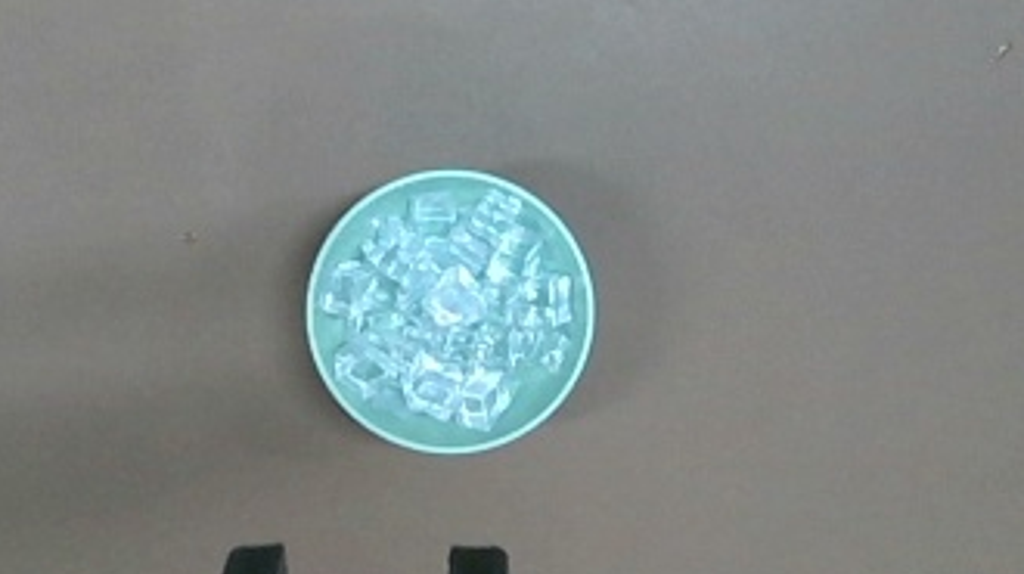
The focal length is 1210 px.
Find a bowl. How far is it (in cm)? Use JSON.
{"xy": [339, 370], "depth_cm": 56.5}
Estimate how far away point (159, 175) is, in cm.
60.6
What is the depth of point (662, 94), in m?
0.602
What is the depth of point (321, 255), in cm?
55.7
